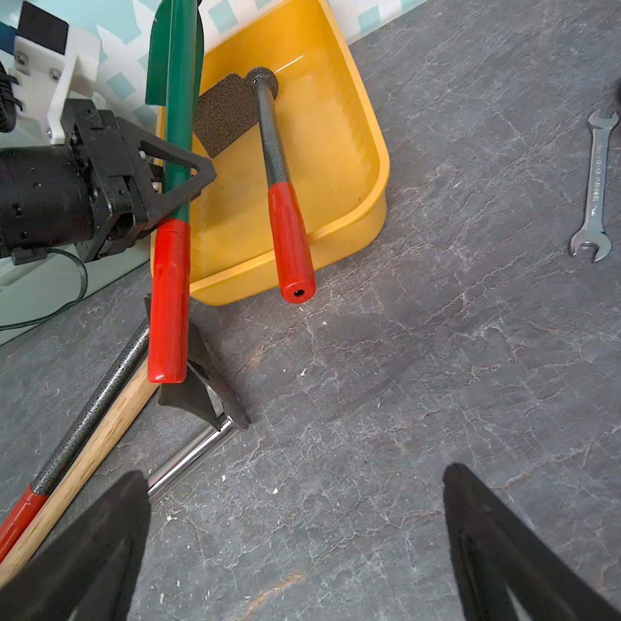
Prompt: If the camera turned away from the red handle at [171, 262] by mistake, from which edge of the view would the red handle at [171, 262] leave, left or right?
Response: left

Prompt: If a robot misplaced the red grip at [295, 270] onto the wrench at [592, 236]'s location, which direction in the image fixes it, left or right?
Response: left

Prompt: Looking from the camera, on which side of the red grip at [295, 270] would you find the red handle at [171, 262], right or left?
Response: left

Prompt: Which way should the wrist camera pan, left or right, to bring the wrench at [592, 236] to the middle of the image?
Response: right

